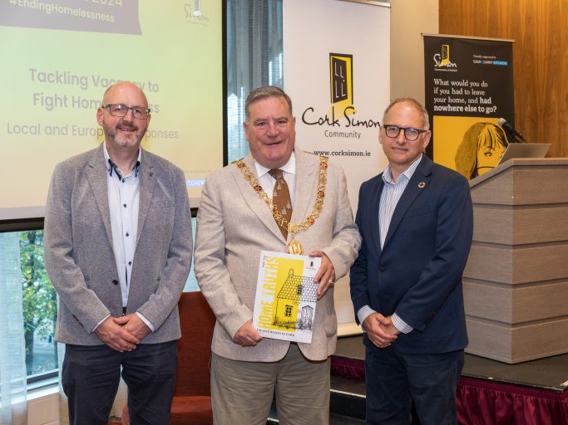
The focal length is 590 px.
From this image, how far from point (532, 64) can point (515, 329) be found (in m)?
3.31

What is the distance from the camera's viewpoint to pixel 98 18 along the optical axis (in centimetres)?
331

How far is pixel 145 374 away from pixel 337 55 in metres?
2.91

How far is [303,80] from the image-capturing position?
4.24 metres

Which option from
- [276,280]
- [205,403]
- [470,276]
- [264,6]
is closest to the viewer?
[276,280]

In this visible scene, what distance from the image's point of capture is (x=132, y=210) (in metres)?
2.29

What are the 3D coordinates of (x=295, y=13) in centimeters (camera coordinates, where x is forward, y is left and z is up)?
(423, -8, 144)

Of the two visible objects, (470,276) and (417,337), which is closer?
(417,337)

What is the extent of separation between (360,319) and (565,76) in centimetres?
424

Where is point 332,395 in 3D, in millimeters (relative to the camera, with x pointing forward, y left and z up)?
(3557, -293, -1114)

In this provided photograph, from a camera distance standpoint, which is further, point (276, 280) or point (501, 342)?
point (501, 342)

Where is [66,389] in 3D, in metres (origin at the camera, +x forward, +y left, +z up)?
(2.25, 0.83, -0.67)

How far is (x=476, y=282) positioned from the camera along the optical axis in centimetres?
361

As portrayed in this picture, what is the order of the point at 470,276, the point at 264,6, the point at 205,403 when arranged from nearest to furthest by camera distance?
the point at 205,403 → the point at 470,276 → the point at 264,6

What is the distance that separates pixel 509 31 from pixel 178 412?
4.85 meters

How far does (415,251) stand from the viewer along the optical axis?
7.60 feet

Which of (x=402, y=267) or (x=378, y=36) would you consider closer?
(x=402, y=267)

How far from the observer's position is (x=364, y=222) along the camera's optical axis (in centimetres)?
248

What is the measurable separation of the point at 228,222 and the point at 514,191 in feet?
6.35

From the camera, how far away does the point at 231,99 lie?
171 inches

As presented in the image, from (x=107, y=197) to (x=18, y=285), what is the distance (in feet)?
4.93

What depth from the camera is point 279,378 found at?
87.1 inches

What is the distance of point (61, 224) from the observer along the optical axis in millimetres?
2196
